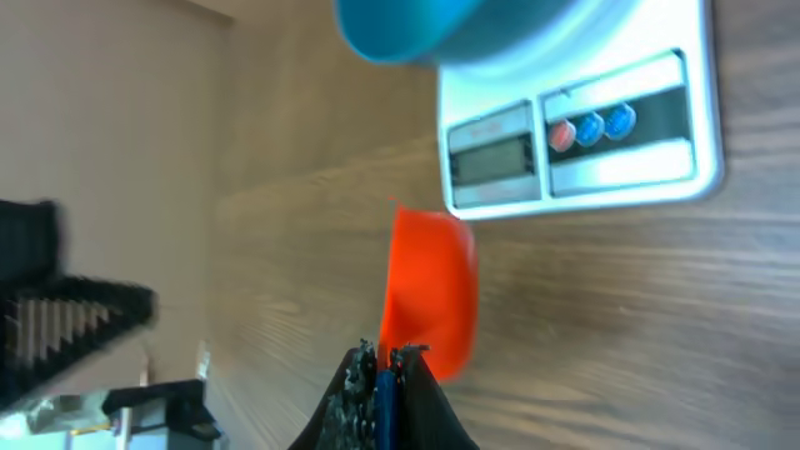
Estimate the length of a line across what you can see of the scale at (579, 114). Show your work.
True span ≈ 15.5 cm
Opposite edges: (439, 117), (715, 94)
Span in pixels = √((715 - 439)² + (117 - 94)²) = 277 px
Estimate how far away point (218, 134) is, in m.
0.88
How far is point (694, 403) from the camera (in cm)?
17.4
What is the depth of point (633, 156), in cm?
18.6
